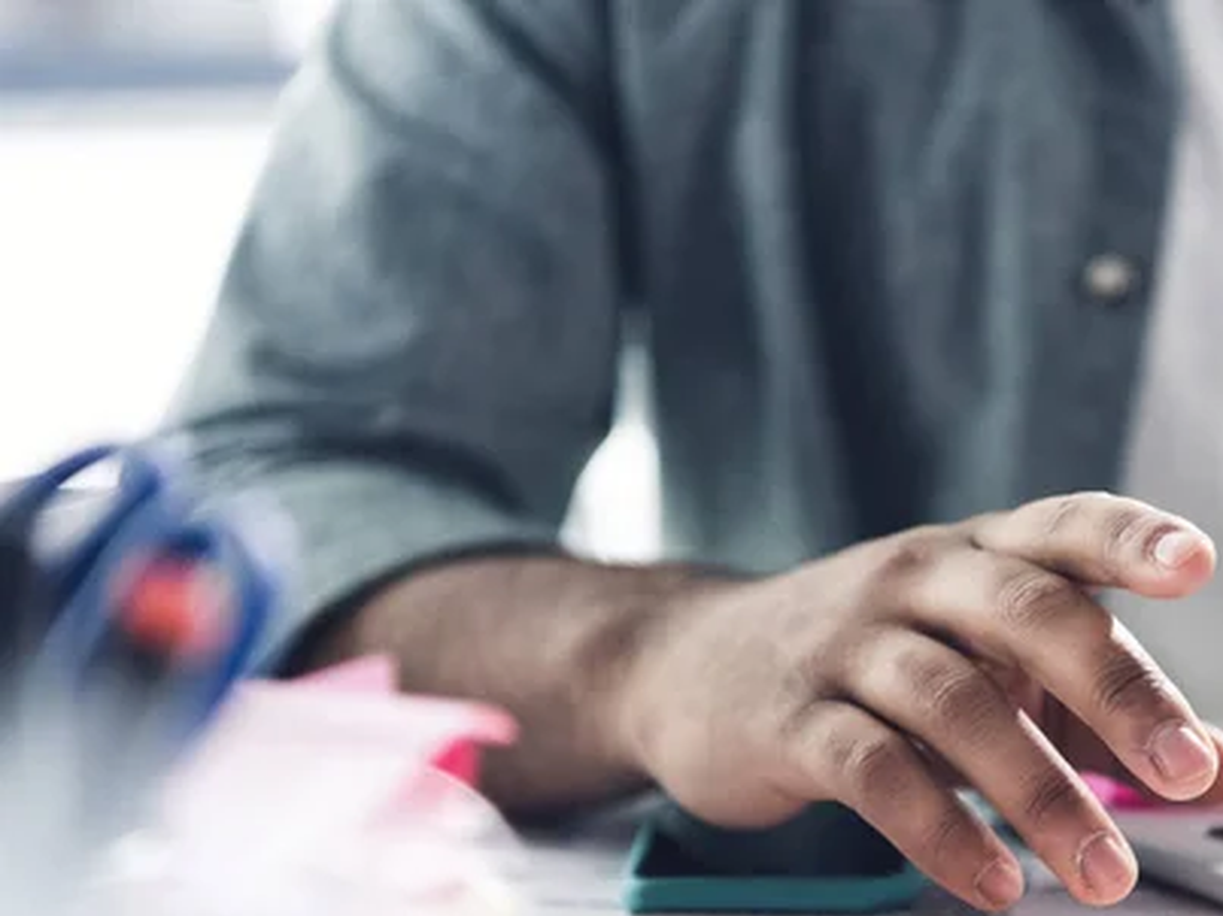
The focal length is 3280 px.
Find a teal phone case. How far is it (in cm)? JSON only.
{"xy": [769, 868], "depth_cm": 96.6}
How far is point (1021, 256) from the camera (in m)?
1.376
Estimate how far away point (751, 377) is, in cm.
143.6
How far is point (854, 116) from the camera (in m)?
1.399
